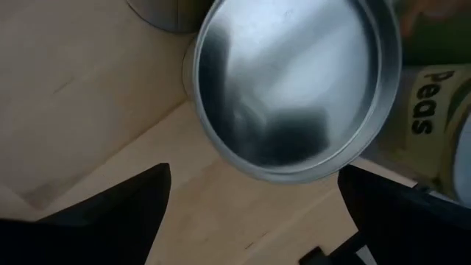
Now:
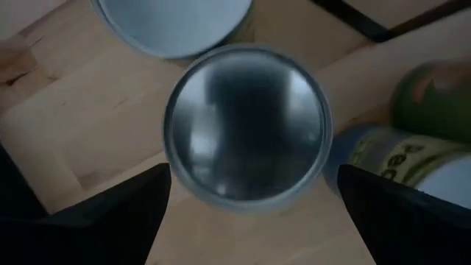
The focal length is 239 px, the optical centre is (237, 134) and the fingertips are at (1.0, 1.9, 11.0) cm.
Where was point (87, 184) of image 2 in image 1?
[38, 202]
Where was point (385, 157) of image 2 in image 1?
[411, 93]
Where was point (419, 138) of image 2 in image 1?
[437, 67]
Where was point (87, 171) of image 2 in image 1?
[31, 187]
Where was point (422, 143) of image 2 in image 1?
[449, 69]
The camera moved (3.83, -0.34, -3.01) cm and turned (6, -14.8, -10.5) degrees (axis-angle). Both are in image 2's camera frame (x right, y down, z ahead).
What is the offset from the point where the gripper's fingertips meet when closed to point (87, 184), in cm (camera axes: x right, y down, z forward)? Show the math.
Match in image 1: (38, 202)
Lens distortion: small
Without the rotation = (38, 202) rotated by (-6, 14.8, 10.5) degrees = (113, 189)
Parallax in x = 113 − 87 = 26 px
Pixels from centre = 113 − 237 = -124 px
Depth = (focal length × move right − pixels from centre × move ahead) / parallax = (239 × 3.83 − (-124) × (-3.01)) / 26 = (915.37 − 373.24) / 26 = 542.13 / 26 = 20.9 cm
Right of the camera ≈ -13.3 cm
Down from the camera ≈ 4.4 cm
From the fingertips = (right, down, depth) − fingertips = (-13.3, 4.4, 20.9) − (1.0, 1.9, 11.0) = (-14.3, 2.5, 9.9) cm
Between the fingers? no
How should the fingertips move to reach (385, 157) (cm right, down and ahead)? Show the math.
Match in image 1: (411, 93)
Lens distortion: small
Without the rotation = (411, 93) rotated by (-6, 14.8, 10.5) degrees = (533, 158)
Parallax in x = 533 − 385 = 148 px
Pixels from centre = 533 − 237 = 296 px
Depth = (focal length × move right − pixels from centre × move ahead) / parallax = (239 × 3.83 − 296 × (-3.01)) / 148 = (915.37 − (-890.96)) / 148 = 1806.33 / 148 = 12.2 cm
Right of the camera = (x − centre x) × depth / focal length = (385 − 237) × 12.2 / 239 = 7.6 cm
Down from the camera = (y − centre y) × depth / focal length = (157 − 134) × 12.2 / 239 = 1.2 cm
From the fingertips = (right, down, depth) − fingertips = (7.6, 1.2, 12.2) − (1.0, 1.9, 11.0) = (6.6, -0.7, 1.2) cm
Between the fingers? no
